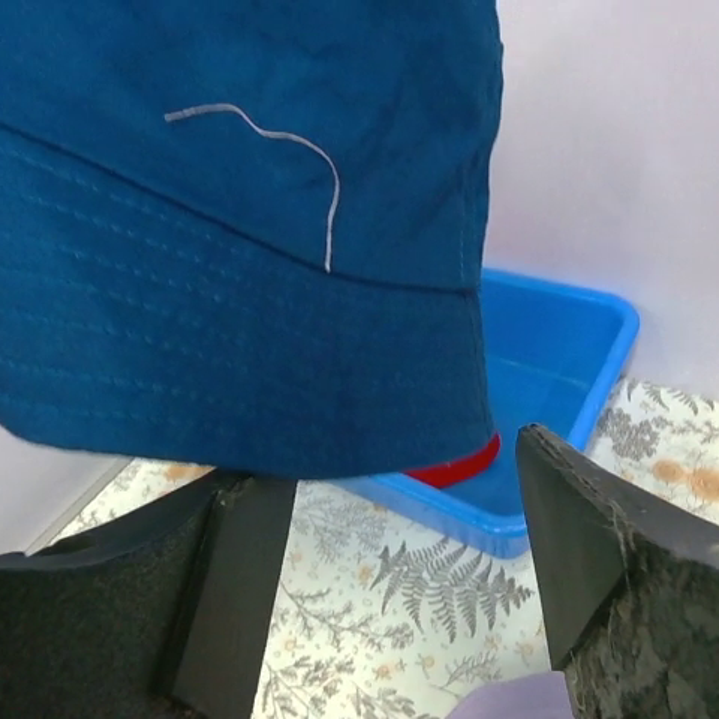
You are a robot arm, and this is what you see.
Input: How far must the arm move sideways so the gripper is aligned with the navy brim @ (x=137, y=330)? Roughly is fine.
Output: Estimate: 5 cm left.
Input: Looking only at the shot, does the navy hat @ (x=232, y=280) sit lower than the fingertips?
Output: No.
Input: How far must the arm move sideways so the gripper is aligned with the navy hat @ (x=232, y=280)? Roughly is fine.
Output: Estimate: 4 cm left.
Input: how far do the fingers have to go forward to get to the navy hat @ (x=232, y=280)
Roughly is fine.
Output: 1 cm more.
